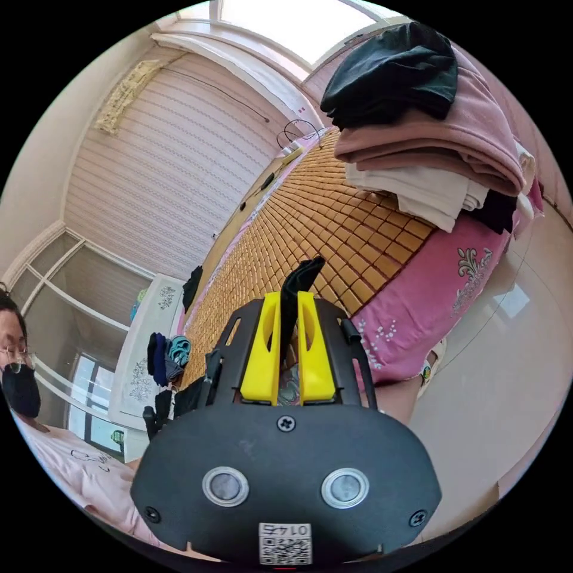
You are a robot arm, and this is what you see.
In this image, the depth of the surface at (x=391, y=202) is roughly 0.24 metres.
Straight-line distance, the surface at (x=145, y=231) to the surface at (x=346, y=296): 2.50 metres.
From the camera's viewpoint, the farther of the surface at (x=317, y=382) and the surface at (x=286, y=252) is the surface at (x=286, y=252).
